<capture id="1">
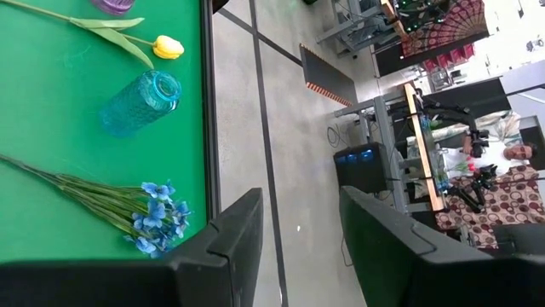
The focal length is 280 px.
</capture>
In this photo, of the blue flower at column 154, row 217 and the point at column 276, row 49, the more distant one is the point at column 276, row 49.
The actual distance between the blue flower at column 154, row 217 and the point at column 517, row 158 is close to 11.1 ft.
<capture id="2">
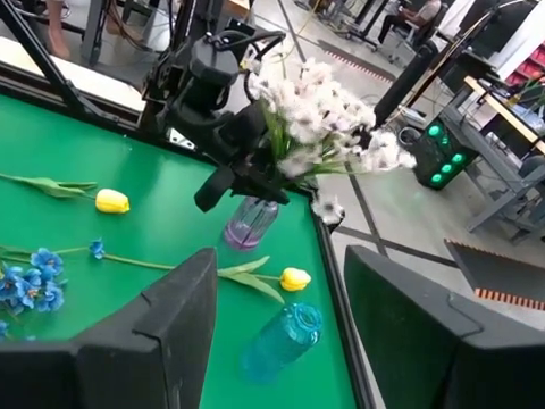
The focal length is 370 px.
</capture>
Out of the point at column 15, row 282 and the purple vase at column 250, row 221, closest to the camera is the point at column 15, row 282.
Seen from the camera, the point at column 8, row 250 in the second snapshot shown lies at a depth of 1.4 ft.
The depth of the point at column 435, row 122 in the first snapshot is 9.6 ft.
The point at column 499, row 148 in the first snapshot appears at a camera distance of 8.9 ft.
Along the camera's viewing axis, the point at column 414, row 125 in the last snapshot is 13.6 ft out.
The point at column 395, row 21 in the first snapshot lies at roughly 10.0 ft from the camera.
